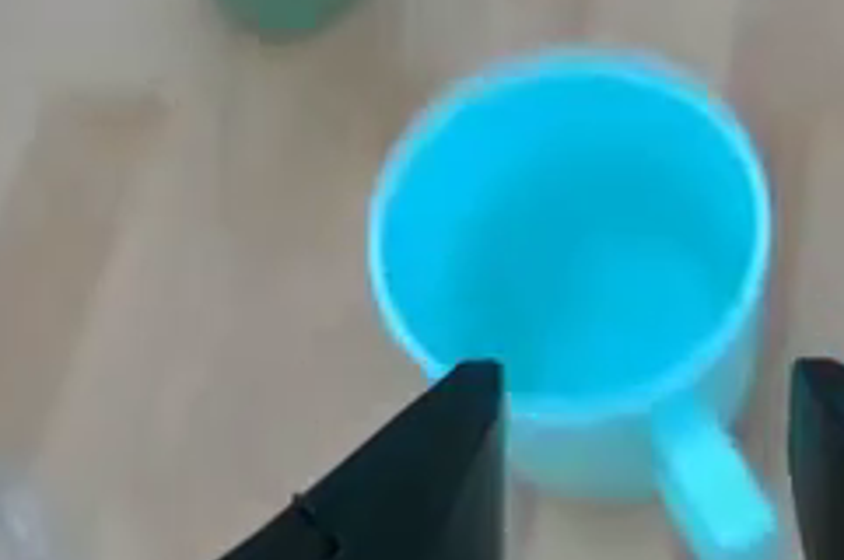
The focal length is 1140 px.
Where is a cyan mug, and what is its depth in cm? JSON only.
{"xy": [565, 211], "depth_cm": 29.1}
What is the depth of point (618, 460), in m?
0.255
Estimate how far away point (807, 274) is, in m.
0.326
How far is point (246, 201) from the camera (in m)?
0.364
